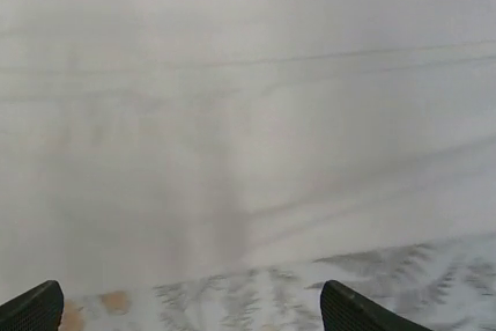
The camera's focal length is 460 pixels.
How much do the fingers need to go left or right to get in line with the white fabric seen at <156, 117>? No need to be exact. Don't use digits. Left: two centimetres.
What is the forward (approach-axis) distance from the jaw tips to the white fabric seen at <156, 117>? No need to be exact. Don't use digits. Fifteen centimetres.
